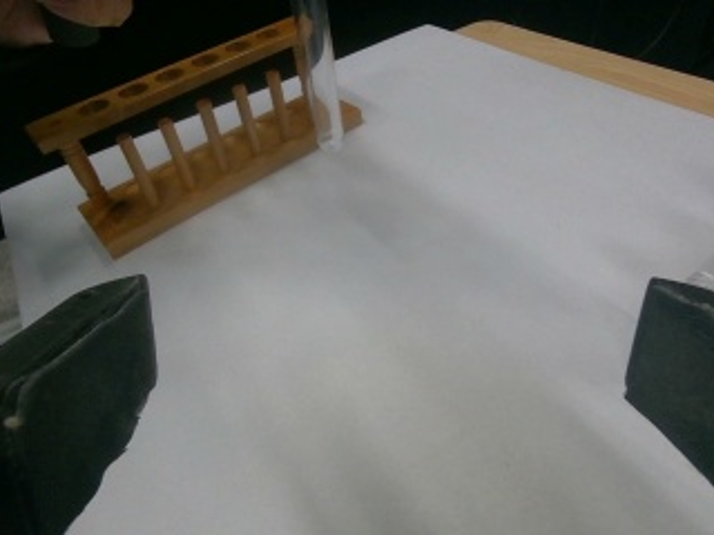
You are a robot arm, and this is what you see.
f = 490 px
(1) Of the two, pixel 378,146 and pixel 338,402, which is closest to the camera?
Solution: Pixel 338,402.
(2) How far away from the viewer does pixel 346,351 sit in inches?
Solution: 10.4 in.
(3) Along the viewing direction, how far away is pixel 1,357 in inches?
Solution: 2.4 in.
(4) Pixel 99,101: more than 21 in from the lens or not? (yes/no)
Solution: No.
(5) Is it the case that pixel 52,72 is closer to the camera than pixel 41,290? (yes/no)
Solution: No.
